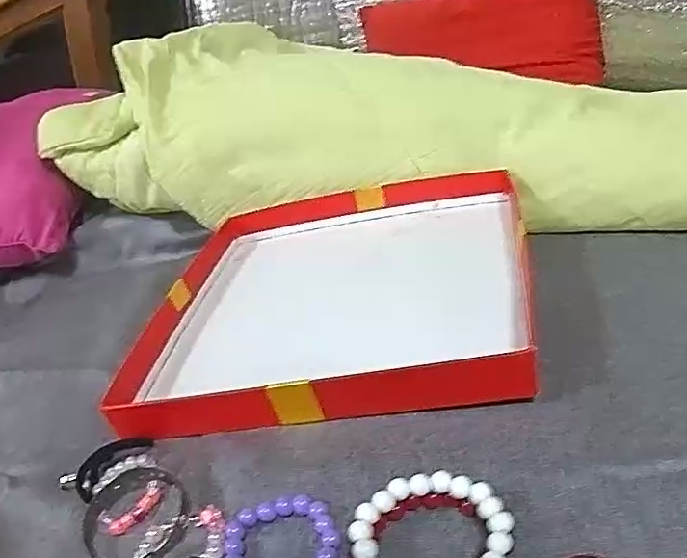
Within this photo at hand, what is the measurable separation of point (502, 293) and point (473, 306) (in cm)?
2.5

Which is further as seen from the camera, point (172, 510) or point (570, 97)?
point (570, 97)

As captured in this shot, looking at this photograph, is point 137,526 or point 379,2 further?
point 379,2

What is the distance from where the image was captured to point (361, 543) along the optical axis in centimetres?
22.1

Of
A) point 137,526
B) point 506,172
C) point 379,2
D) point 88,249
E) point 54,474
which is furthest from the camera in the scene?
point 379,2

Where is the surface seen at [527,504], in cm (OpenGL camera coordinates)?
(7.9, -9.8, -23.6)

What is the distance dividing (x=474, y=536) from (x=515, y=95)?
1.366 ft

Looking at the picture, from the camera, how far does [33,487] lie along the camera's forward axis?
321 mm

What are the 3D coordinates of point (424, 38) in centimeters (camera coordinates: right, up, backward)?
(12.2, 43.0, -98.4)

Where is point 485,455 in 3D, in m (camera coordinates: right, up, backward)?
(0.067, -0.085, -0.270)

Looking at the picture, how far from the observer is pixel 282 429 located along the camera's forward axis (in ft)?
1.05

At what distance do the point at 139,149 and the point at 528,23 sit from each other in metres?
0.67

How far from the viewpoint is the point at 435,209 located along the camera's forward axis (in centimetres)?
52.4

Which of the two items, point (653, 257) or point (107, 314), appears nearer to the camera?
point (653, 257)

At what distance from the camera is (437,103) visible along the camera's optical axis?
524 mm

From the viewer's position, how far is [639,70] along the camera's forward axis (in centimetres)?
92.5

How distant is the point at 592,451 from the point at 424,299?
17.8 cm

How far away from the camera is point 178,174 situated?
57.0 cm

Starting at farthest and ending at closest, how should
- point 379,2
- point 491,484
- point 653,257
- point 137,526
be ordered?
point 379,2 → point 653,257 → point 137,526 → point 491,484

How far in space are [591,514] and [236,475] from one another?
0.585ft

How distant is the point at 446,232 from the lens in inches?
19.94

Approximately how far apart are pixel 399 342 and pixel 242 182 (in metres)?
0.28

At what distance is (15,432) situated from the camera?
0.38 metres
